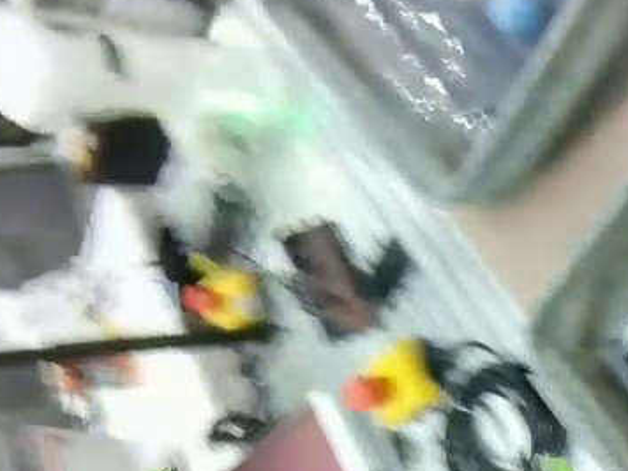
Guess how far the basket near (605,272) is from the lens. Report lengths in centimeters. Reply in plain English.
The range from the camera to the basket near (605,272) is 35.3 centimeters.
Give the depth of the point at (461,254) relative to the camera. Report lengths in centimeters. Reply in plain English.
The point at (461,254) appears at a camera distance of 67.3 centimeters.
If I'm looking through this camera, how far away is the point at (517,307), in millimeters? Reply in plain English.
In this image, the depth of the point at (517,307) is roughly 445 millimeters.
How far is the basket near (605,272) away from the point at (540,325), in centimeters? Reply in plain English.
The point at (540,325) lies at a distance from the basket near (605,272) of about 5.4 centimeters.
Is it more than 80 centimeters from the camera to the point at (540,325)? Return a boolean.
false
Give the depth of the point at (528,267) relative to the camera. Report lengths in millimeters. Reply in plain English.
The point at (528,267) appears at a camera distance of 438 millimeters.
